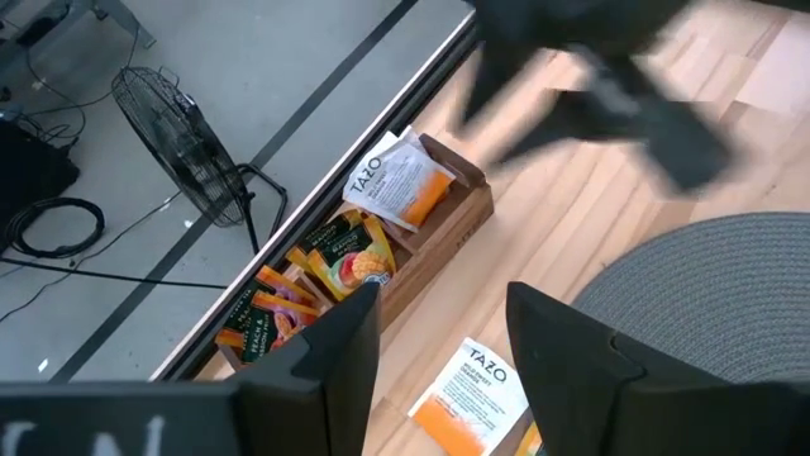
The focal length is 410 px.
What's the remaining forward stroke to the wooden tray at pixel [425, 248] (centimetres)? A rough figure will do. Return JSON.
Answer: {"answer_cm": 20}
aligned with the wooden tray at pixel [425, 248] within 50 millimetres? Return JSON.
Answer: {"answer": false}
